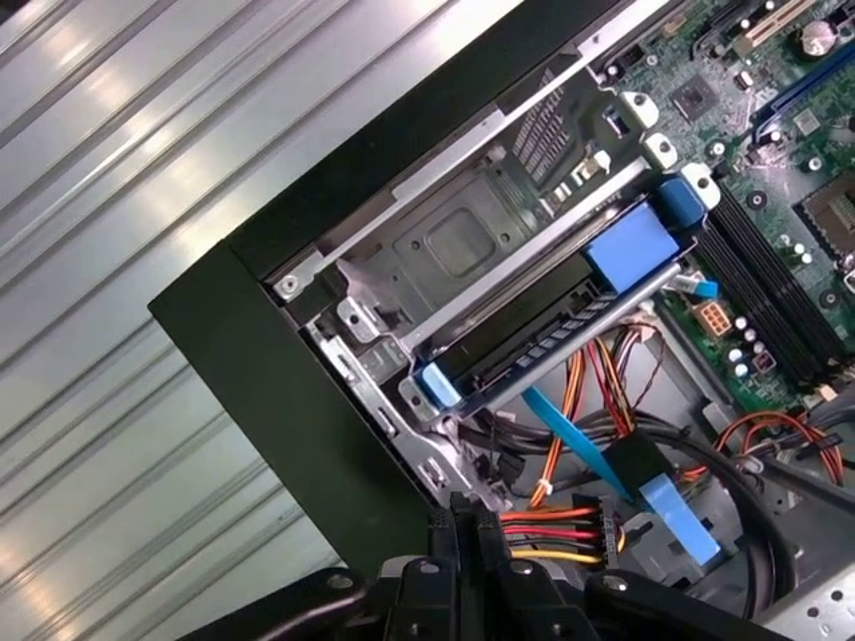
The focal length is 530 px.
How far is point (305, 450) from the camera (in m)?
0.17
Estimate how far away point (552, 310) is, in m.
0.19
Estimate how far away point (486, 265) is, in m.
0.34
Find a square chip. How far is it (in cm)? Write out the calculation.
Position in the image: (696, 96)
Opposite edges: (678, 110), (709, 87)
Size in pixels = sqrt((709 - 678)^2 + (110 - 87)^2) = 39 px
Real size: about 2.3 cm
Distance from the camera = focal length * real size / size in pixels = 530 * 2.3 / 39 = 31.3 cm
